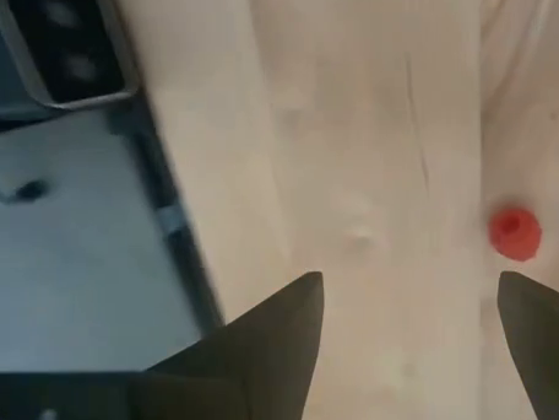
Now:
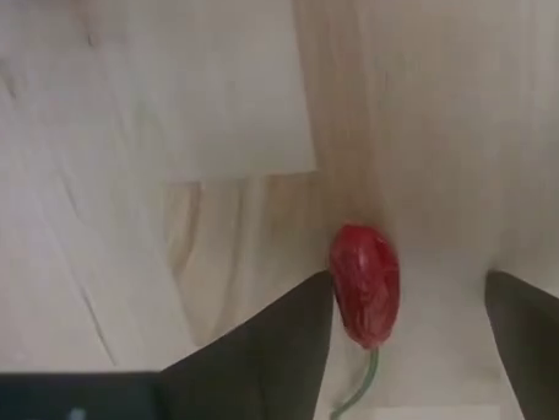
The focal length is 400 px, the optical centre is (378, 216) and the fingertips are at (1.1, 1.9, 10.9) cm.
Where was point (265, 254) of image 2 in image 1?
[554, 17]
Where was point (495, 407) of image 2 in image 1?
out of view
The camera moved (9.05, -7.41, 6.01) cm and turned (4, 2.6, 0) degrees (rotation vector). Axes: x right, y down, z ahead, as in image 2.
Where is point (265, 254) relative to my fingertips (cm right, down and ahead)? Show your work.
In image 1: (554, 17)
Lens distortion: small
With the camera's turn undone = (554, 17) rotated by (-4, -2.6, 0) degrees = (528, 54)
Disparity in x = 528 - 265 = 263 px
Pixels from centre = 528 - 378 = 150 px
Depth = (focal length · move right - pixels from centre · move ahead) / disparity = (400 · 9.05 - 150 · 6.01) / 263 = (3620 - 901.5) / 263 = 2718.5 / 263 = 10.3 cm
Right of the camera = (x - centre x) · depth / focal length = (265 - 378) · 10.3 / 400 = -2.9 cm
Down from the camera = (y - centre y) · depth / focal length = (254 - 216) · 10.3 / 400 = 1.0 cm
From the fingertips = (right, down, depth) - fingertips = (-2.9, 1.0, 10.3) - (1.1, 1.9, 10.9) = (-4.0, -0.9, -0.6) cm
Between the fingers? maybe
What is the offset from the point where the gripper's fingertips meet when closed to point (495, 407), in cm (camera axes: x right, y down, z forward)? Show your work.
In image 1: out of view, so can't triangulate
Depth by eye ≈ 11.9 cm
Right of the camera = (x - centre x) · depth / focal length = (495 - 378) · 11.9 / 400 = 3.5 cm
Down from the camera = (y - centre y) · depth / focal length = (407 - 216) · 11.9 / 400 = 5.7 cm
From the fingertips = (right, down, depth) - fingertips = (3.5, 5.7, 11.9) - (1.1, 1.9, 10.9) = (2.4, 3.8, 1.0) cm
Between the fingers? no
